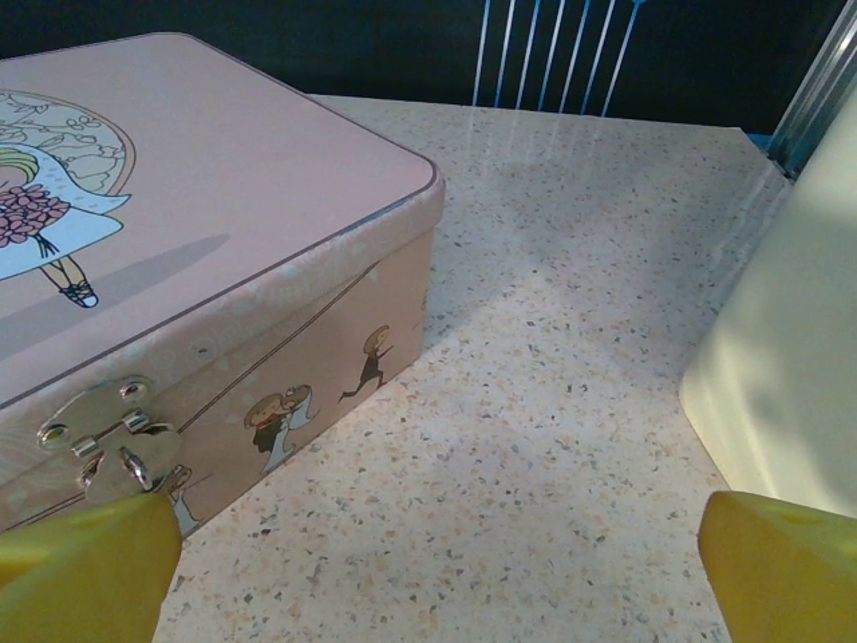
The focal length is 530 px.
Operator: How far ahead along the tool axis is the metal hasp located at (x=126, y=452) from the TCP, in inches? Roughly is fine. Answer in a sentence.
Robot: Measured along the approach axis, the fingertips are short of the metal hasp located at (x=126, y=452) by 1 inch.
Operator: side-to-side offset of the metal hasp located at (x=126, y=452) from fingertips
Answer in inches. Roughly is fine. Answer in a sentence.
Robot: To be in line with the metal hasp located at (x=126, y=452), the fingertips should slide 3 inches left.
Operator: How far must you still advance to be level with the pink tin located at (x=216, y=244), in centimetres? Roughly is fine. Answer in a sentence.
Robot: The gripper's remaining advance to be level with the pink tin located at (x=216, y=244) is 6 centimetres.
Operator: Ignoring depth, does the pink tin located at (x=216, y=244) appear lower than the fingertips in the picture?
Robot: Nope.
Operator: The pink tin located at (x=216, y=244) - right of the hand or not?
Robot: nope
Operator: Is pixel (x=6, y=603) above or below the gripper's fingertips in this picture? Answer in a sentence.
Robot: In the picture, pixel (x=6, y=603) is below the gripper's fingertips.
